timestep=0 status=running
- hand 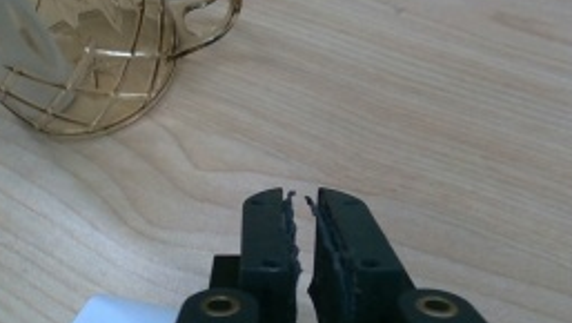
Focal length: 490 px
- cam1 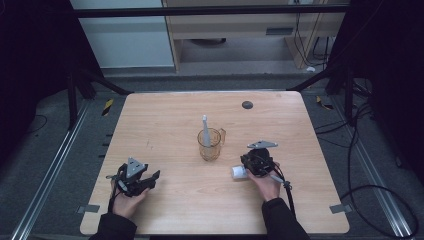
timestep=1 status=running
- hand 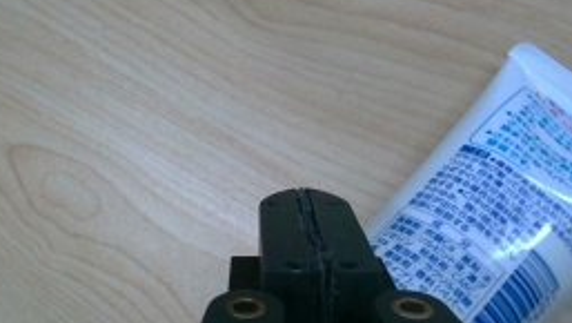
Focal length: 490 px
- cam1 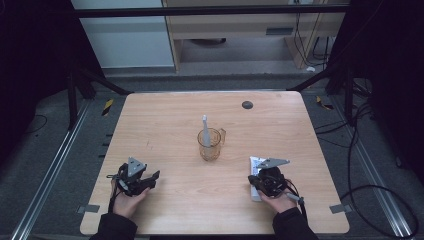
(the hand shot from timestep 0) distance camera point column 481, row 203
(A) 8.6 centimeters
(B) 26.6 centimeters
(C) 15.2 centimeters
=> (C) 15.2 centimeters
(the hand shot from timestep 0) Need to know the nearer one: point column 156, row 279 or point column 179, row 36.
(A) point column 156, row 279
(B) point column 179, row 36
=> (A) point column 156, row 279
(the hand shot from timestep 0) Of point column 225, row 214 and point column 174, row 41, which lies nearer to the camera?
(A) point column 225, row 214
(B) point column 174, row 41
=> (A) point column 225, row 214
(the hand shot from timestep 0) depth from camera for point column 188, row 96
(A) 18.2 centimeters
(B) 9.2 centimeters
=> (A) 18.2 centimeters
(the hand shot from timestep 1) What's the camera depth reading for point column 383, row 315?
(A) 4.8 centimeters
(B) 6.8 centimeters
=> (B) 6.8 centimeters
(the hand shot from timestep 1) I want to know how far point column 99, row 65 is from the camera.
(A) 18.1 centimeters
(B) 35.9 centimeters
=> (A) 18.1 centimeters
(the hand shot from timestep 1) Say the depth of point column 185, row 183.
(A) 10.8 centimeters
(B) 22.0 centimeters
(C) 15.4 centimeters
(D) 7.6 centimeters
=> (C) 15.4 centimeters
